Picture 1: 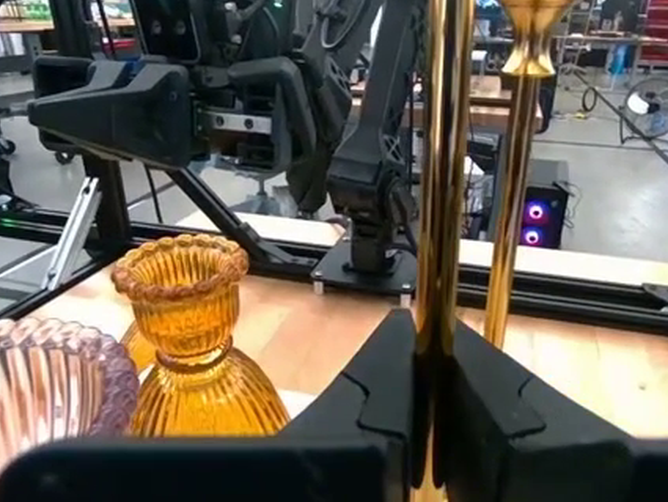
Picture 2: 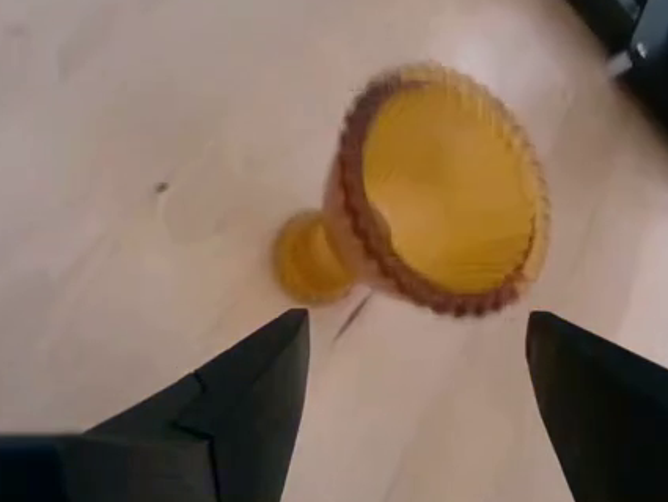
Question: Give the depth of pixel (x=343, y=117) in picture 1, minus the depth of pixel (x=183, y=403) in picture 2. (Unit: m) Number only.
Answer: 0.39

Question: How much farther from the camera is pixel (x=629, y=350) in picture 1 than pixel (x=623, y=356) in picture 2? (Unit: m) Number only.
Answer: 0.42

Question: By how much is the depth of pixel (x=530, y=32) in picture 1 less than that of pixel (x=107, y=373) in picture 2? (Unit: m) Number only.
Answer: 0.06

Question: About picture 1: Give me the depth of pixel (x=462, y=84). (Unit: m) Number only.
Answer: 0.08

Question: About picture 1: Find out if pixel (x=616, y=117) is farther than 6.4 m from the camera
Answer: nope

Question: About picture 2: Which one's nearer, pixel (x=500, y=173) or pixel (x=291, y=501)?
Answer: pixel (x=500, y=173)

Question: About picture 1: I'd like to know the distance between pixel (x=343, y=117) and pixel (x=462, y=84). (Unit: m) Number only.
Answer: 0.39

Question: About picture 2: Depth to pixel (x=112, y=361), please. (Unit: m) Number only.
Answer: 0.17

